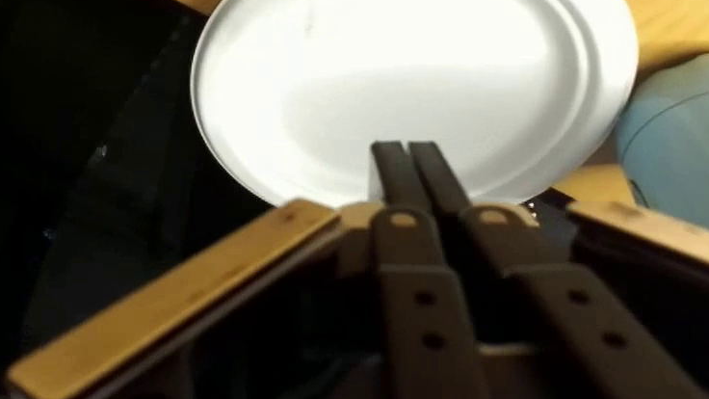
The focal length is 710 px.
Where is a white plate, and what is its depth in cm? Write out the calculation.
Location: (431, 26)
Edge pixels: (194, 60), (637, 53)
Span in the image = sqrt((637 - 194)^2 + (60 - 53)^2) = 443 px
Real span: about 16.3 cm
Depth = focal length * real span / span in the image = 710 * 16.3 / 443 = 26.1 cm
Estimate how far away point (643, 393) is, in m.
0.076
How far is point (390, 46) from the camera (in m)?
0.271
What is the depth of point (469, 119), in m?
0.296
